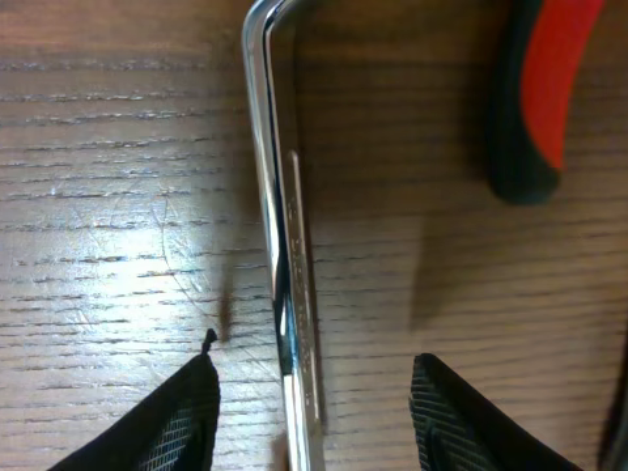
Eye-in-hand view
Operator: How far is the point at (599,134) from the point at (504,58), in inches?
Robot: Around 1.2 in
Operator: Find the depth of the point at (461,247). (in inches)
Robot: Around 3.9 in
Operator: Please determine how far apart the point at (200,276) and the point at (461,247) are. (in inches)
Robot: Around 2.4 in
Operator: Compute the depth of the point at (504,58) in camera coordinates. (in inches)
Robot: Around 3.0 in
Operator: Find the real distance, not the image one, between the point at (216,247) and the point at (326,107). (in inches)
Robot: Around 1.5 in
